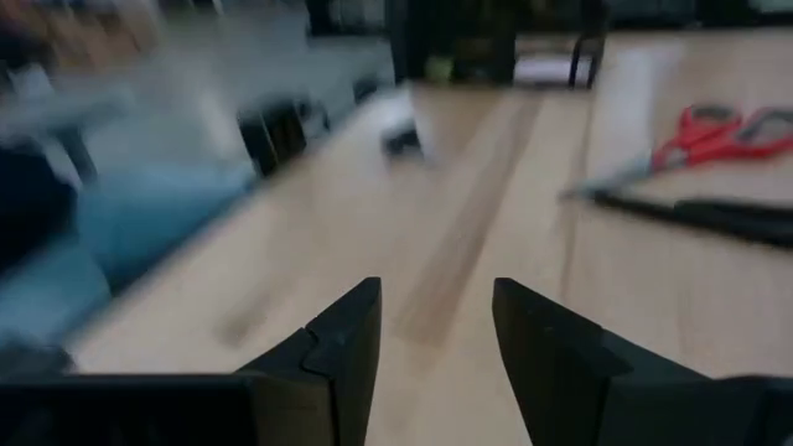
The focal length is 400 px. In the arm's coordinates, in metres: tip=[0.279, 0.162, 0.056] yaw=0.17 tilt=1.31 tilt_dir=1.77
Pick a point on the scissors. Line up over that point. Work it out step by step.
Scissors: at (714, 138)
Going straight down, the gripper lands at: (452, 430)
Error right in the image ≈ 0.210 m
Error up in the image ≈ 0.189 m
Image right, in the arm's axes = (cos(yaw), sin(yaw)) = (cos(0.17), sin(0.17)) = (0.986, 0.169)
Image up, in the arm's axes = (-sin(yaw), cos(yaw)) = (-0.169, 0.986)
Move = error right * image right + error up * image up = 0.210 * (0.986, 0.169) + 0.189 * (-0.169, 0.986) = (0.175, 0.222) m
Target = tip + move = (0.279, 0.162) + (0.175, 0.222) = (0.454, 0.384) m
Distance to move = sqrt(0.175^2 + 0.222^2) = 0.283 m
Lined up already (within 0.02 m)? 0.283 >= 0.02, so no
